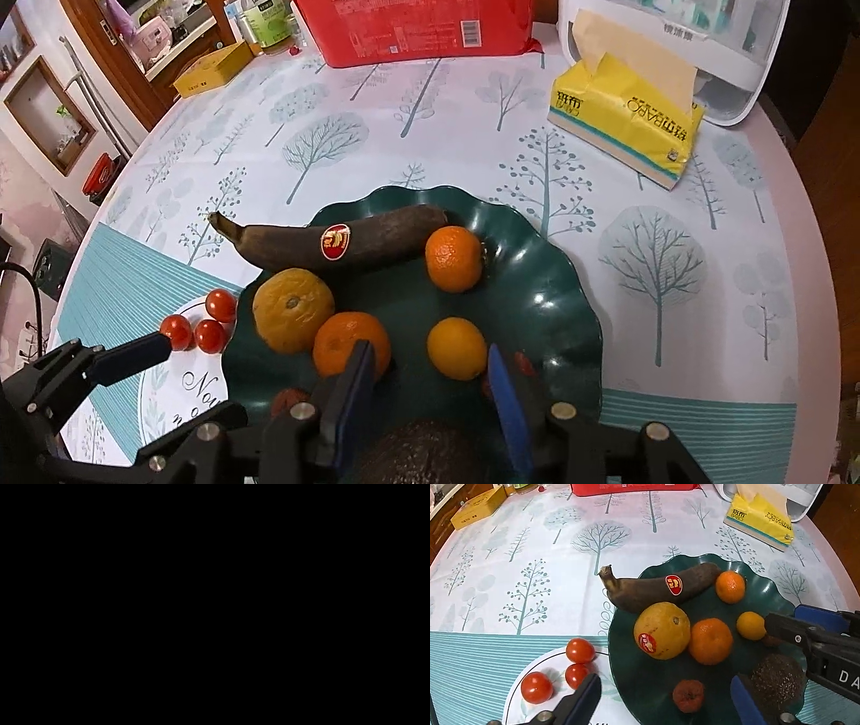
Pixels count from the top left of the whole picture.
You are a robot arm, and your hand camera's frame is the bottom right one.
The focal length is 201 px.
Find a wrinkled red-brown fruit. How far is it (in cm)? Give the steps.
Position in the image: (687, 695)
Opposite edges: (672, 696), (704, 696)
Size in pixels = 704 - 672 = 32 px
True size ~ 2.8 cm
Depth = focal length * true size / size in pixels = 201 * 2.8 / 32 = 17.6 cm
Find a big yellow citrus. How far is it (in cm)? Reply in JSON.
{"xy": [661, 631], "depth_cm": 16.8}
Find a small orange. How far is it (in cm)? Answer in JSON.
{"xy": [750, 624], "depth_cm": 20.7}
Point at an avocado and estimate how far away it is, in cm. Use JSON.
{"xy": [776, 686], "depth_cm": 15.2}
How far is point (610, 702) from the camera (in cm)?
18.5
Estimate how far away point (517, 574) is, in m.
0.241
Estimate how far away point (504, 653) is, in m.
0.188
